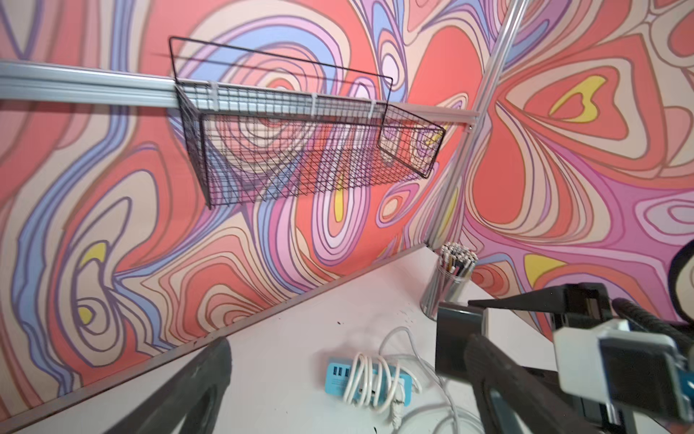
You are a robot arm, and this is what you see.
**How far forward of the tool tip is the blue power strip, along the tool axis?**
Approximately 8.6 in

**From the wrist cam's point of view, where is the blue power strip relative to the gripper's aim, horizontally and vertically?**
0.5 in to the left, 13.7 in down

